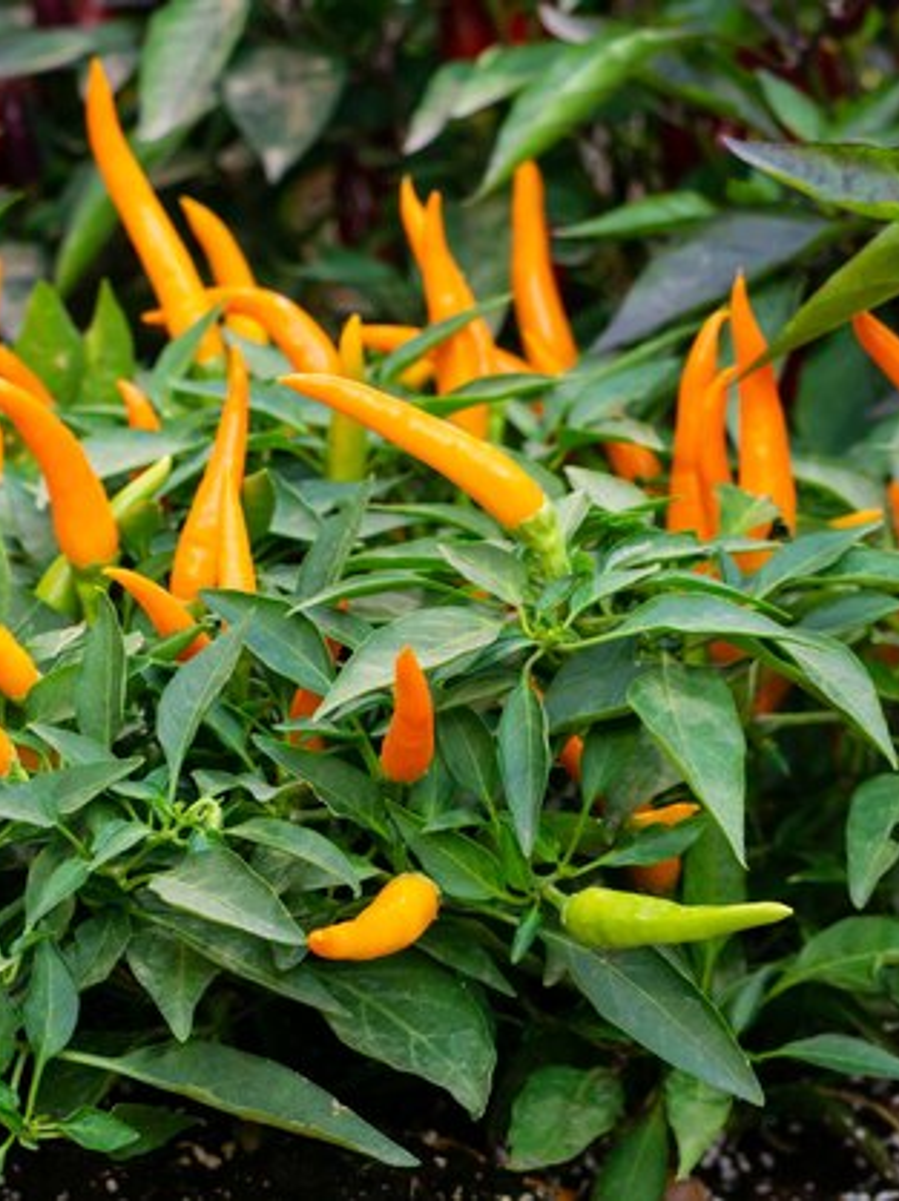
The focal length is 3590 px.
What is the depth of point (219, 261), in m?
0.804
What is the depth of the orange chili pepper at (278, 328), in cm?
73.5
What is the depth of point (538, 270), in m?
0.787
